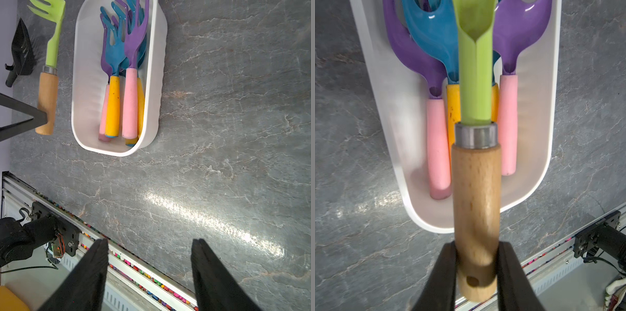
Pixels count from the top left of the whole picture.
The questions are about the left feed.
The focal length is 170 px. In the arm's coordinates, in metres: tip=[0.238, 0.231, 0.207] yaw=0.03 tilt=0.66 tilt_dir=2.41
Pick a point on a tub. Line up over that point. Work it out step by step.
Tub: at (86, 80)
Where the gripper would land: (211, 183)
Error right in the picture ≈ -0.221 m
Error up in the picture ≈ 0.170 m
Picture right, in the arm's axes = (cos(yaw), sin(yaw)) = (cos(0.03), sin(0.03)) = (1.000, 0.030)
Picture up, in the arm's axes = (-sin(yaw), cos(yaw)) = (-0.030, 1.000)
Move = error right · picture right + error up · picture up = -0.221 · (1.000, 0.030) + 0.170 · (-0.030, 1.000) = (-0.226, 0.163) m
Target = tip + move = (0.238, 0.231) + (-0.226, 0.163) = (0.012, 0.394) m
Distance to move = √((-0.226)² + 0.163²) = 0.279 m
Already lined up (within 0.02 m)? 0.279 ≥ 0.02, so no
